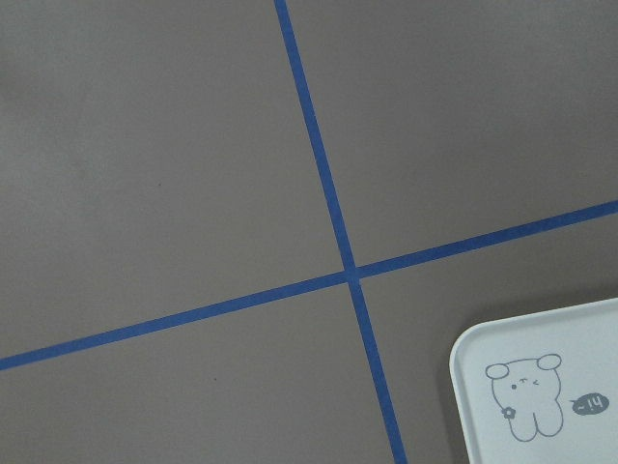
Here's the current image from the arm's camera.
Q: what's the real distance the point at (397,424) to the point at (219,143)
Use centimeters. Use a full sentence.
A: In the real scene, the point at (397,424) and the point at (219,143) are separated by 28.2 cm, point to point.
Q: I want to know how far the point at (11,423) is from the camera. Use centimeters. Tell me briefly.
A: The point at (11,423) sits 39.3 cm from the camera.
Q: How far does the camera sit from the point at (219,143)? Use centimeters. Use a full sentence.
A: The point at (219,143) lies at roughly 39.8 cm from the camera.
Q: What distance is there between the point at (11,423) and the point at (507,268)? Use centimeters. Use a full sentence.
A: The point at (11,423) and the point at (507,268) sit about 44.9 cm from each other.
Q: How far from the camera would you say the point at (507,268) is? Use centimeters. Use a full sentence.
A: By my estimate, the point at (507,268) is 36.9 cm from the camera.
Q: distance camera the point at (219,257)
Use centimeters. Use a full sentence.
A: The distance between the camera and the point at (219,257) comes out to 39.0 cm.
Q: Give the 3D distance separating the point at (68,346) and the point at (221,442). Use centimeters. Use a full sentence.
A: A straight line from the point at (68,346) to the point at (221,442) would be 15.9 cm long.
